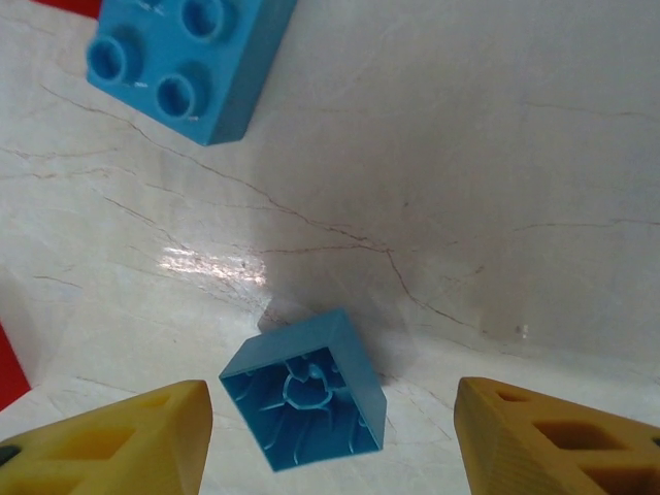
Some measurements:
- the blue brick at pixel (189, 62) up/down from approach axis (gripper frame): 70 mm up
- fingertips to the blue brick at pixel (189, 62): 79 mm
